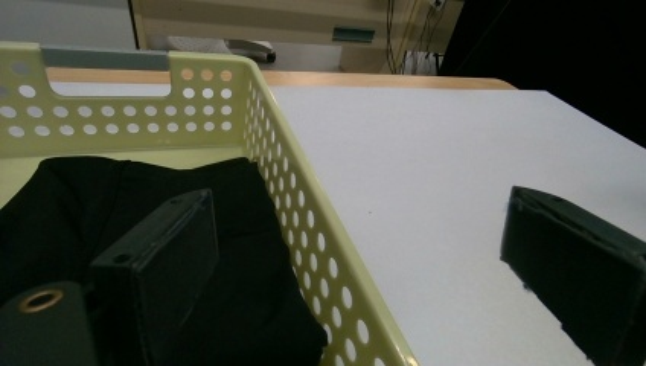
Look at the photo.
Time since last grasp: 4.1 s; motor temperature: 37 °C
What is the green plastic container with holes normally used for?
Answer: Holding or storing items
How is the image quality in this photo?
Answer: Slightly soft and grainy
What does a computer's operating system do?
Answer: It manages the computer's hardware and lets other programs run on it.
The spot seen at 108,202 — depth?
Answer: 20.7 centimeters.
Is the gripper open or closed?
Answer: Open
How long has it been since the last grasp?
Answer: It has been 4.1 s since the last grasp.
Report the depth value at pixel 517,141.
Answer: 44.2 centimeters.
